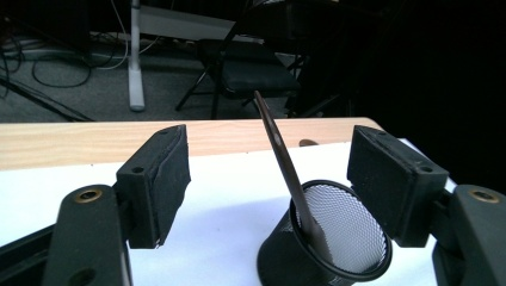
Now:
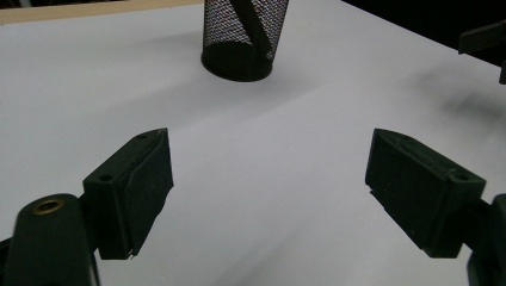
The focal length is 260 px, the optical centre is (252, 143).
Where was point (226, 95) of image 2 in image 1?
out of view
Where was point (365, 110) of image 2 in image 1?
out of view
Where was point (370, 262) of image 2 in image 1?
out of view
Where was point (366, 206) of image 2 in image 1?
out of view
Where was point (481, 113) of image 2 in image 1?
out of view
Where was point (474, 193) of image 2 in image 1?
on the gripper
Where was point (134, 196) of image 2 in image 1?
on the gripper
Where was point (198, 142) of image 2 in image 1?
out of view
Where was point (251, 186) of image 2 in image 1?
out of view
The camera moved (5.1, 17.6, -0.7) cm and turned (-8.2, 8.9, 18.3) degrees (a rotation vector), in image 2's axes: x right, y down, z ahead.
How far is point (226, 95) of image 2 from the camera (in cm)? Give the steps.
In image 1: out of view, so can't triangulate
Depth by eye: about 25.6 cm
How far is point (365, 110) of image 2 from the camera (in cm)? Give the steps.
In image 1: out of view, so can't triangulate
Depth by eye: about 28.1 cm
